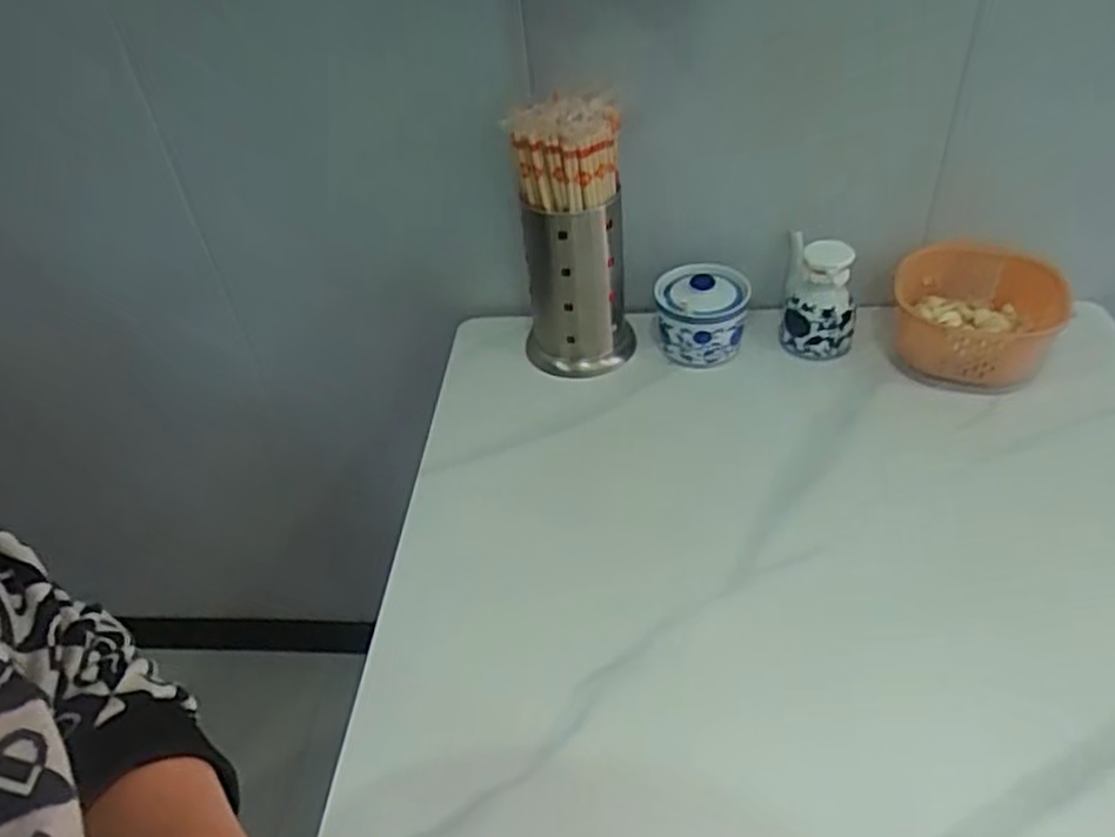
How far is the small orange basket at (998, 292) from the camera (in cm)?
81.5
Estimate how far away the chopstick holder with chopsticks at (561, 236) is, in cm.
82.2
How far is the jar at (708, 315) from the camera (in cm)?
87.0
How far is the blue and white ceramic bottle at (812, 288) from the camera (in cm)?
84.8
